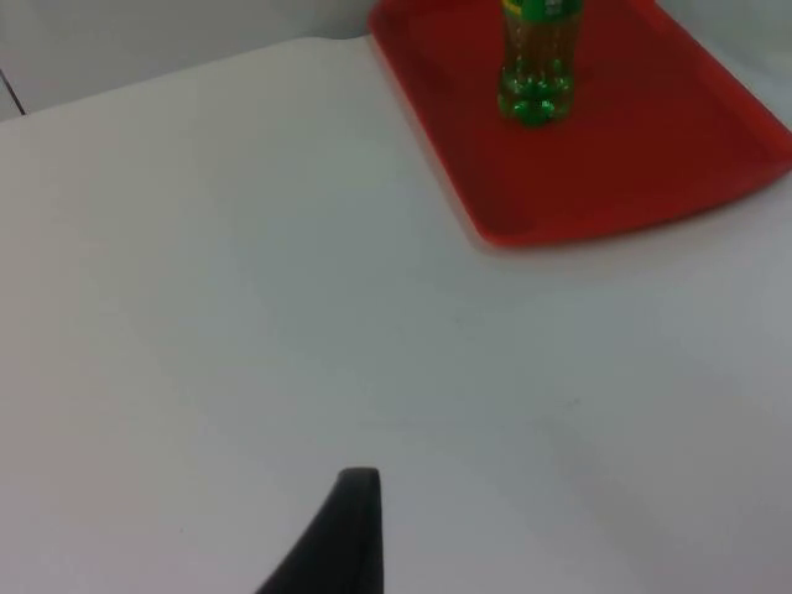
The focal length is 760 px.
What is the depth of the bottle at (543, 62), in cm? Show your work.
True size ≈ 5.2 cm
Endpoints: (504, 61), (571, 63)
Size in the image = √((571 − 504)² + (63 − 61)²) = 67 px
Depth = focal length × true size / size in the image = 760 × 5.2 / 67 = 59.0 cm
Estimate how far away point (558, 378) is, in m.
0.471
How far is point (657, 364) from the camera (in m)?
0.473
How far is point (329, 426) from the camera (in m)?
0.460
